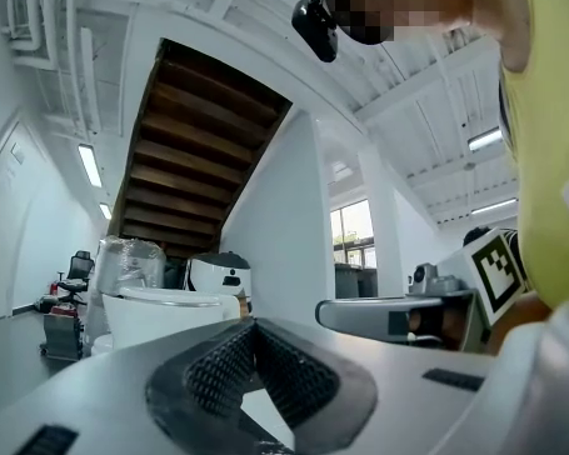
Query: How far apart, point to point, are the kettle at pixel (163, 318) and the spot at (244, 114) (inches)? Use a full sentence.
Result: Measured in 3D, the distance from the kettle at pixel (163, 318) to the spot at (244, 114) is 77.0 in.
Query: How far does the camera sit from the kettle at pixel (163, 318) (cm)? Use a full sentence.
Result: From the viewpoint of this photo, the kettle at pixel (163, 318) is 15.5 cm away.
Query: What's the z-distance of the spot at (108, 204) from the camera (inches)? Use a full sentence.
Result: Relative to the camera, the spot at (108, 204) sits at a depth of 130.2 in.
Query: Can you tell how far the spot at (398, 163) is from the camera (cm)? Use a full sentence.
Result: The camera sees the spot at (398, 163) at a depth of 273.9 cm.
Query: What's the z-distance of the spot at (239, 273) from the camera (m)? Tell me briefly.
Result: The spot at (239, 273) sits 1.578 m from the camera.
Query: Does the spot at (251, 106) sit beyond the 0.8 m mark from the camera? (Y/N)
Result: Y
